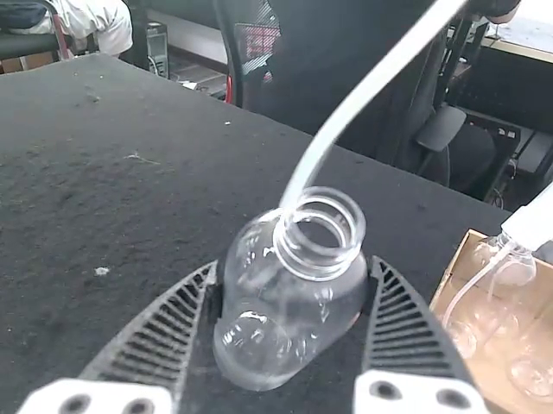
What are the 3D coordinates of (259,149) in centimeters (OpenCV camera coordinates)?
(-1.5, -6.4, 47.7)

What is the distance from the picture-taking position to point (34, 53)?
5.066 ft

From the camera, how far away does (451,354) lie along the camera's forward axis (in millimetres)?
90

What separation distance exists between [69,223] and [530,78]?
1.92 meters

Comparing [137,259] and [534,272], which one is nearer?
[534,272]

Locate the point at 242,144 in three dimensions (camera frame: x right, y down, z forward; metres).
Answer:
(-0.036, -0.072, 0.485)

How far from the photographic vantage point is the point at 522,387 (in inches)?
10.66

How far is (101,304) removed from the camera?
28.9 cm

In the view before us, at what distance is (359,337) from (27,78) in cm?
59.7

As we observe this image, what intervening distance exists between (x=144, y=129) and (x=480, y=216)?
398mm

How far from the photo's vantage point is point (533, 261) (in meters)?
0.26

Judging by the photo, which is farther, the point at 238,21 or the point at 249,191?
the point at 238,21

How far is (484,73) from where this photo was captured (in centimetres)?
171.4

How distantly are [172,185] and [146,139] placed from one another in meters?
0.10

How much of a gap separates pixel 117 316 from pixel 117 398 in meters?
0.23

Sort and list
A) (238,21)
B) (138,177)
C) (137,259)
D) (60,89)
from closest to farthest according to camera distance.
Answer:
(137,259), (138,177), (60,89), (238,21)

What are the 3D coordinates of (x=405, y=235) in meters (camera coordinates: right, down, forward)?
(0.127, 0.032, 0.374)

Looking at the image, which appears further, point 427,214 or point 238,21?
point 238,21

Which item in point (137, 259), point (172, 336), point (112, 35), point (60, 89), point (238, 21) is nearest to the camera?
point (172, 336)

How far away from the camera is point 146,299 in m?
0.30

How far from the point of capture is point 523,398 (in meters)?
0.27

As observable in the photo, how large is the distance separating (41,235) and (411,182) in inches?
14.71

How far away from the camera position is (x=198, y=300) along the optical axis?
0.11 meters
